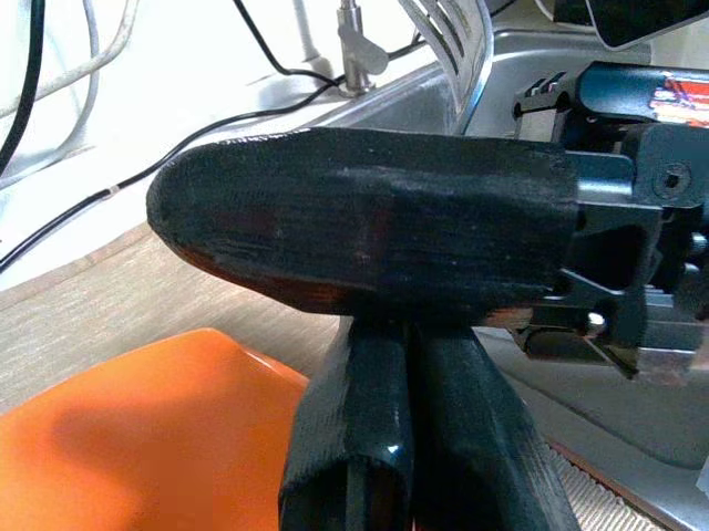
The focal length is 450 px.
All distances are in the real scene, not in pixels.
distance from the spot at pixel (334, 55) to the spot at pixel (637, 154)	53.4 cm
distance from the spot at pixel (419, 208) to the spot at pixel (626, 103)	4.8 cm
distance from the spot at pixel (299, 64) to the spot at pixel (468, 158)	51.5 cm
the spot at pixel (299, 64) depth (from camera)	52.7 cm
closest to lens, the spot at pixel (327, 30) or the spot at pixel (419, 208)	the spot at pixel (419, 208)
